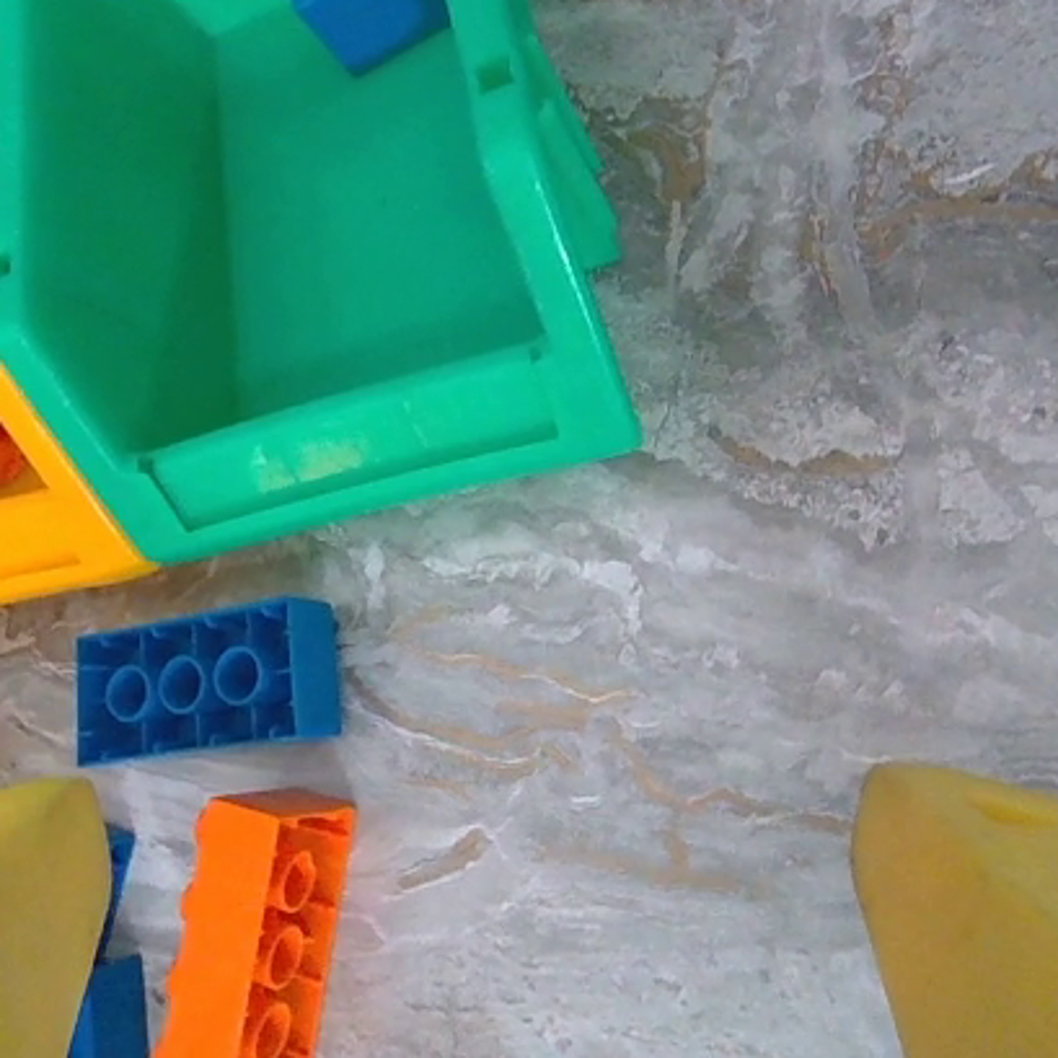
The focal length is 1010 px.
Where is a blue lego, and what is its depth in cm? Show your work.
Location: (249, 671)
Edges: (197, 616), (212, 747)
Apparent span = sqrt((212 - 197)**2 + (747 - 616)**2) = 132 px
Physical span ~ 3.1 cm
Distance = focal length * physical span / apparent span = 1010 * 3.1 / 132 = 23.7 cm
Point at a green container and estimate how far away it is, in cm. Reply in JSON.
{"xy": [291, 296], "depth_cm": 27.6}
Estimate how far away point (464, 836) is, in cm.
22.6
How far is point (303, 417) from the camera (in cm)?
21.2
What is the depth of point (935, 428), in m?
0.21
